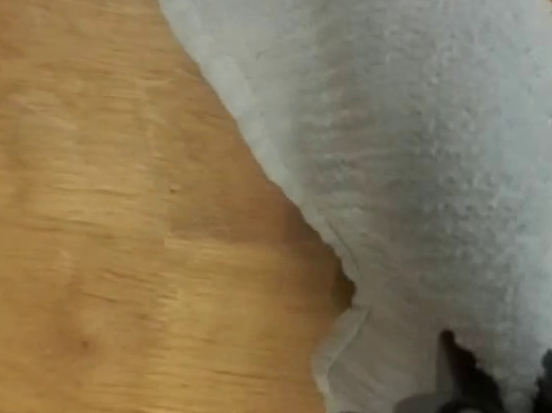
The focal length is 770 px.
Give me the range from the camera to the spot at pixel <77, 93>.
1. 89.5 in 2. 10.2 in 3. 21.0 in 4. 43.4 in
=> 2. 10.2 in
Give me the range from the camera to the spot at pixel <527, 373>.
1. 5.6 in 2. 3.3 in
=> 1. 5.6 in
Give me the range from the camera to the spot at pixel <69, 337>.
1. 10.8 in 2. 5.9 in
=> 1. 10.8 in
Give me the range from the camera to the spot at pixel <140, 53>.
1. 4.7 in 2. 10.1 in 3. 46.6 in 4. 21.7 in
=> 2. 10.1 in
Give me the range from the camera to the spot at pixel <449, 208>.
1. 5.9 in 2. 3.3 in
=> 1. 5.9 in
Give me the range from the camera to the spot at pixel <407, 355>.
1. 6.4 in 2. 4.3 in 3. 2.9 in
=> 1. 6.4 in
